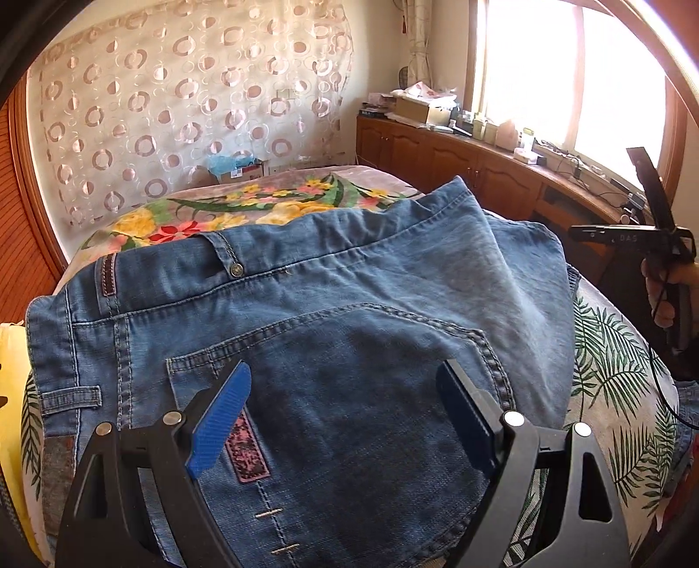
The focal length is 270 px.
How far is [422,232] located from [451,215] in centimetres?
4.5

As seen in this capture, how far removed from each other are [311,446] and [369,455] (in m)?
0.027

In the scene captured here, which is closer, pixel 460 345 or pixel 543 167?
pixel 460 345

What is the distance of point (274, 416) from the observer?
115mm

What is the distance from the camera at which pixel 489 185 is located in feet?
3.716

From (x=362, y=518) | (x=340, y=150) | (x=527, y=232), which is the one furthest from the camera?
(x=340, y=150)

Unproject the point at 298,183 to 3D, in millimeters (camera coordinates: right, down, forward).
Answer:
(-192, -478, 1096)

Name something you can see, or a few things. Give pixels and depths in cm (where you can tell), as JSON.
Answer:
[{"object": "patterned curtain", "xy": [175, 109], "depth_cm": 110.7}, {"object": "leaf-print cushion", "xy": [612, 372]}]

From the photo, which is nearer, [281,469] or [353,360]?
[281,469]

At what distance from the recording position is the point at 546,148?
0.994 meters

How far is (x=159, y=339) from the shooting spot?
0.133 metres

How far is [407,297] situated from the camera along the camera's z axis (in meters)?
0.185

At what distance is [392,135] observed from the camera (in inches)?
61.30

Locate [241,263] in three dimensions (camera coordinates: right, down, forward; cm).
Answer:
(-7.1, -2.1, 17.9)

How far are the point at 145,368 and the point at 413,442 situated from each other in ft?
0.479

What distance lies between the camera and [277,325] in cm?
15.2

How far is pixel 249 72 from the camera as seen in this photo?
119.1 centimetres

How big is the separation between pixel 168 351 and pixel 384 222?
0.210 m
